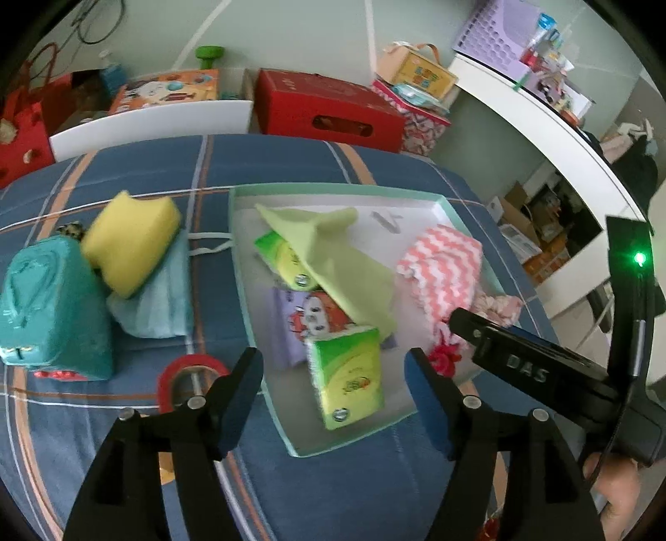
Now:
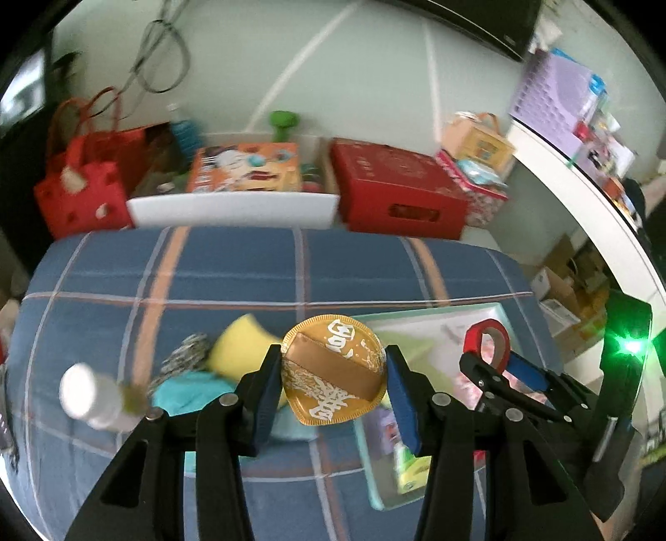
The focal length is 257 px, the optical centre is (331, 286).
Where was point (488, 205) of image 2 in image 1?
[429, 130]
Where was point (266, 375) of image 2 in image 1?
on the gripper
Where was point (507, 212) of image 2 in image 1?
[452, 150]
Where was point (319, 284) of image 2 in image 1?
[221, 172]
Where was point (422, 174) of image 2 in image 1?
[352, 93]
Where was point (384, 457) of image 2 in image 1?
[296, 368]
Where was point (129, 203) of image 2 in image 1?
[51, 139]
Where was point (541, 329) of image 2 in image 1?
[499, 239]
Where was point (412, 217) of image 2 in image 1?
[340, 130]
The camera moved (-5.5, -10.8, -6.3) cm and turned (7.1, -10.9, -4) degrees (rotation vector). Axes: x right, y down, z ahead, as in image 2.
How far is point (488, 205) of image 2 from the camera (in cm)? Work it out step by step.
In image 1: (429, 130)
Lens distortion: too large to triangulate
Estimated depth ~ 65.0 cm
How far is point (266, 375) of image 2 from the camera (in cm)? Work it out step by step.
In image 1: it moves with the camera, so can't triangulate
Estimated depth ~ 8.8 cm
